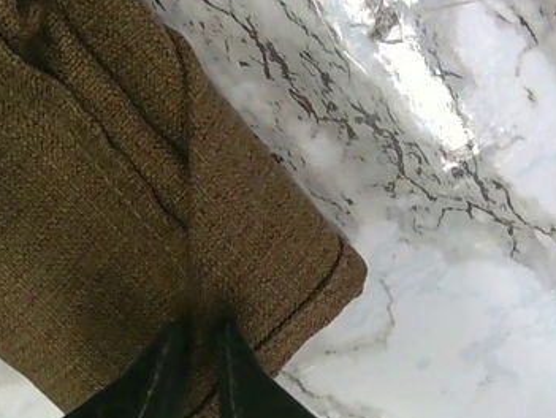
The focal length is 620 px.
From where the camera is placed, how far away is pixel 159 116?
0.13 metres

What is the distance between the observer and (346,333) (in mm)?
178

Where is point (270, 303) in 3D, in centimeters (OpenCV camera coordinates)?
(-0.2, 2.2, 14.4)

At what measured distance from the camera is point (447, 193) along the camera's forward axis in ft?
0.53

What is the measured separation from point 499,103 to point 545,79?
0.01m

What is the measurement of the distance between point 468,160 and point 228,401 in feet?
0.30

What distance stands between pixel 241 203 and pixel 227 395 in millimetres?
47

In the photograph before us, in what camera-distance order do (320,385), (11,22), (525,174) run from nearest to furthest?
(11,22), (525,174), (320,385)

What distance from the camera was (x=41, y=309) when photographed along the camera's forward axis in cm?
13.8

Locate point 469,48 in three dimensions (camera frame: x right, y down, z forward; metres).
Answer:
(0.043, -0.036, 0.145)

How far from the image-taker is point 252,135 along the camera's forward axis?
0.458 feet

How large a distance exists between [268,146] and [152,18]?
1.59 inches

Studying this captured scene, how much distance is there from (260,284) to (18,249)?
0.06m

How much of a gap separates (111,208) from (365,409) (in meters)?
0.11

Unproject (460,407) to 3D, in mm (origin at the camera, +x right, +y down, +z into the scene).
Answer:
(57, 62, 196)

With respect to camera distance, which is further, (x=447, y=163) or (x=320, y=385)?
(x=320, y=385)

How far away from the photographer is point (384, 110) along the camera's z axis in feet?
0.49

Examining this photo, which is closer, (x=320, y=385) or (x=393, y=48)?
(x=393, y=48)

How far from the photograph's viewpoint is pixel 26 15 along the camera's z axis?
120 mm

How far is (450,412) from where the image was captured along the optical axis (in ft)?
0.64

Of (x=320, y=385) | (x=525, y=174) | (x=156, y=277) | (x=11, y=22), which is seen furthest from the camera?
(x=320, y=385)

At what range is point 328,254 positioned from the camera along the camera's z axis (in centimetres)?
14.8

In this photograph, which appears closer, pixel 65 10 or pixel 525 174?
pixel 65 10
